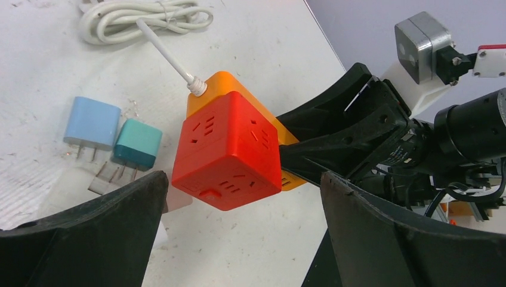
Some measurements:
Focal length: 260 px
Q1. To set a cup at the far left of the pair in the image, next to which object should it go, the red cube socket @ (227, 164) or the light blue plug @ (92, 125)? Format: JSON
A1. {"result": "the light blue plug"}

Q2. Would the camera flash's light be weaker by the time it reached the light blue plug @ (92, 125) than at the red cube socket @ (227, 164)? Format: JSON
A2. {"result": "yes"}

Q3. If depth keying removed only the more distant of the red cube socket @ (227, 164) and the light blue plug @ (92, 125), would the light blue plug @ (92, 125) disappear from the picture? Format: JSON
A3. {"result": "yes"}

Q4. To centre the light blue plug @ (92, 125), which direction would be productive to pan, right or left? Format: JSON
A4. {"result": "left"}

